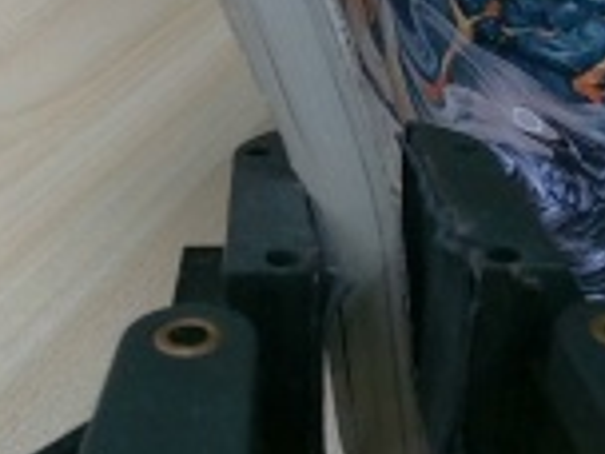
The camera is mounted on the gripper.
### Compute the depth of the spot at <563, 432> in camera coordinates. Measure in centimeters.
Its depth is about 7.0 centimeters.

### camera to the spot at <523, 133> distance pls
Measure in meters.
0.188 meters, roughly.

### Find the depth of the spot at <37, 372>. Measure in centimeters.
I'd say 17.2 centimeters.

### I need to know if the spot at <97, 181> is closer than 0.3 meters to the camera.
Yes

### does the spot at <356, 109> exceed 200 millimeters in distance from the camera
No

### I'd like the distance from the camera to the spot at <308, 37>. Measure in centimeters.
Roughly 8.3 centimeters from the viewpoint.

